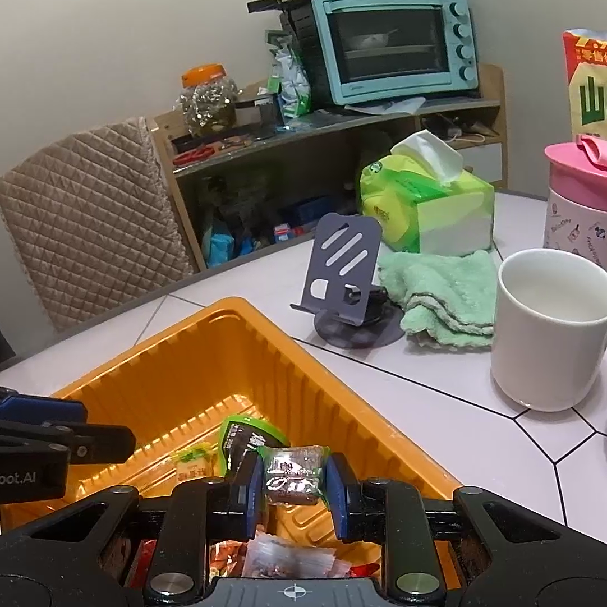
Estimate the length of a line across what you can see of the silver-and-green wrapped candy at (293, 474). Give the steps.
Physical size ~ 1.9 cm
Endpoints: (293, 447), (293, 504)
Size in pixels = 504 - 447 = 57 px
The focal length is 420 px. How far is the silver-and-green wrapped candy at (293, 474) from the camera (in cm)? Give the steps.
Distance = focal length * physical size / size in pixels = 420 * 1.9 / 57 = 14.0 cm
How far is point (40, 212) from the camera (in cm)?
84.8
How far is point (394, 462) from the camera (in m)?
0.184
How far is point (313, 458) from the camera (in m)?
0.133
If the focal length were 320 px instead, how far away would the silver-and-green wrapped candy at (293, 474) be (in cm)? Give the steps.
Distance = focal length * physical size / size in pixels = 320 * 1.9 / 57 = 10.7 cm
